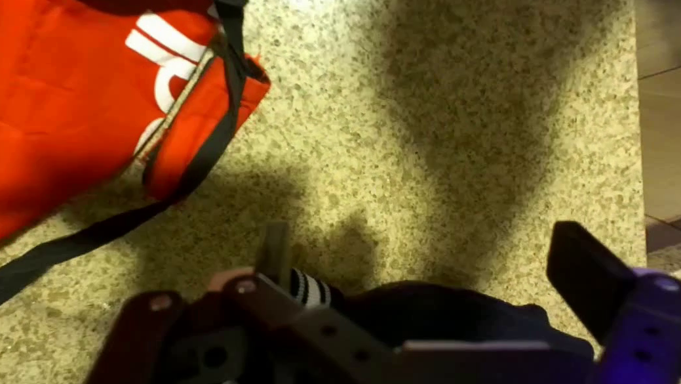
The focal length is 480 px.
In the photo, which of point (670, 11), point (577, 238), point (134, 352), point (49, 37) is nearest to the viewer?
point (134, 352)

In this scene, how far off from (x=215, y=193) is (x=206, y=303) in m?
0.234

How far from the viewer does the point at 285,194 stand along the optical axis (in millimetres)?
351

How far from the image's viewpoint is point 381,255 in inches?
14.91

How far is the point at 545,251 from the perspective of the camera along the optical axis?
0.405 metres

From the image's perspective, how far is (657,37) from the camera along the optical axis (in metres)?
1.262

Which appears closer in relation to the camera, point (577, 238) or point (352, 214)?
point (577, 238)

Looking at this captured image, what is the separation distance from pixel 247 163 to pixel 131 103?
9.4 centimetres

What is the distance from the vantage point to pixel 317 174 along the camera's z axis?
13.82 inches

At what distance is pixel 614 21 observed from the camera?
1.175 feet

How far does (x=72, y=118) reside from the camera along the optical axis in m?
0.236

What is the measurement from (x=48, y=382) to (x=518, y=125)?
0.399 meters

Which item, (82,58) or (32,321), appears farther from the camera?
(32,321)

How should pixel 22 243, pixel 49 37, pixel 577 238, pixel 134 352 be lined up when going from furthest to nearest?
pixel 22 243 → pixel 49 37 → pixel 577 238 → pixel 134 352

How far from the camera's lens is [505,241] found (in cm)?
39.5

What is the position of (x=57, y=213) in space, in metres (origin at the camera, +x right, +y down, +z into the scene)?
(-0.190, 0.015, 0.319)

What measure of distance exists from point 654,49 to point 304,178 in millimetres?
1300

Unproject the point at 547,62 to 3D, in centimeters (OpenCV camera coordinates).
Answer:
(15.3, -9.6, 35.8)

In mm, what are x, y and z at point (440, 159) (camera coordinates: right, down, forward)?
(76, -24, 365)

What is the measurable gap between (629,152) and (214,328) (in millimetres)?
390

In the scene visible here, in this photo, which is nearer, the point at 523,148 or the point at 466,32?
the point at 466,32

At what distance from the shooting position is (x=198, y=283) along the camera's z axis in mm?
357

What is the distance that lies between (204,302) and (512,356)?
70 millimetres
